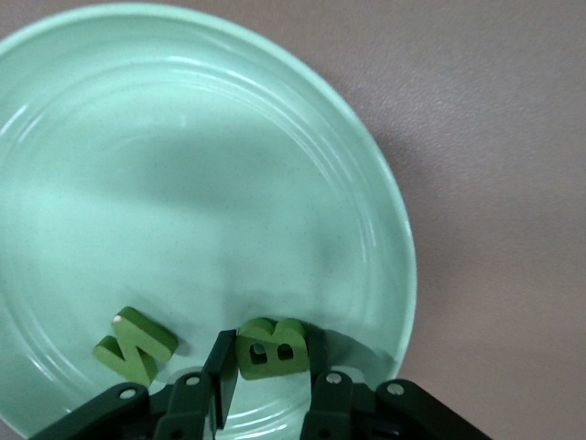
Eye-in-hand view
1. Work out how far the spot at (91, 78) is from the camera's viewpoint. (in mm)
136
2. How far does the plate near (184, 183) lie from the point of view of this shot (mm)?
146
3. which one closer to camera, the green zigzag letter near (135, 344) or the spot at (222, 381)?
spot at (222, 381)
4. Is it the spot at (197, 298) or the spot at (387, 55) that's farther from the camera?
spot at (197, 298)
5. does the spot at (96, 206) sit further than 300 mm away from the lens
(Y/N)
N
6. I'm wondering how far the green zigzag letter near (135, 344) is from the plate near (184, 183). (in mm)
79
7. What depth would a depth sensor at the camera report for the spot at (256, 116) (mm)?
135
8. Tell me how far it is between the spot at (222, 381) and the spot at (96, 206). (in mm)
91
